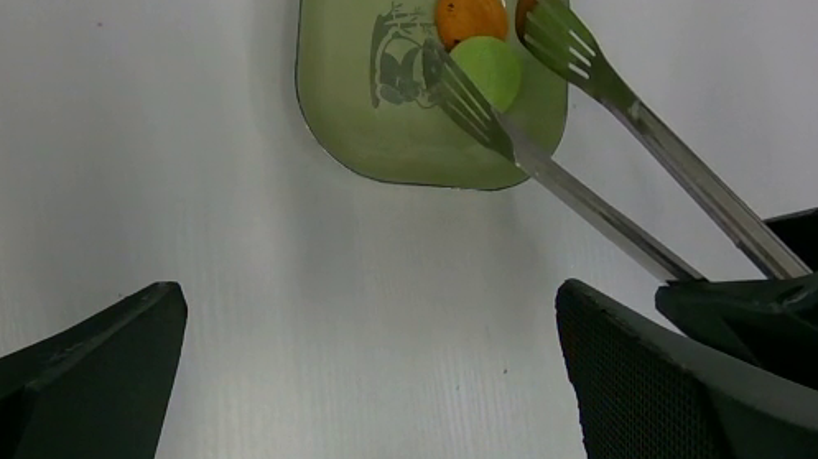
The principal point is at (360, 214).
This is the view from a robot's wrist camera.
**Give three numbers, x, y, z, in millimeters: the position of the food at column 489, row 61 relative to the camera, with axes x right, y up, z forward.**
(68, 80, 337)

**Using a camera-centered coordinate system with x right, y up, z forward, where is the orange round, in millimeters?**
(59, 109, 344)

